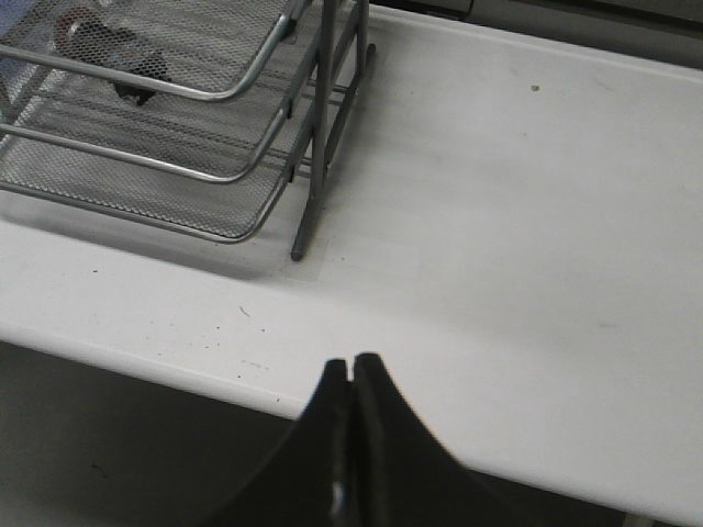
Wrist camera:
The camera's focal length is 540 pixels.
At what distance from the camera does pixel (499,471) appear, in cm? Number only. 35.0
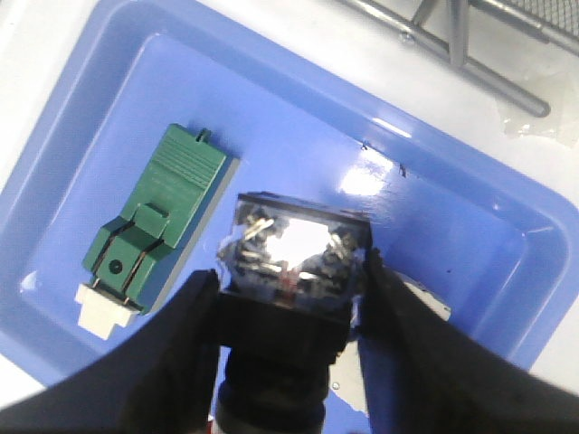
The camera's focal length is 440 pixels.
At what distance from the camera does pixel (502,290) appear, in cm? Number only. 27.0
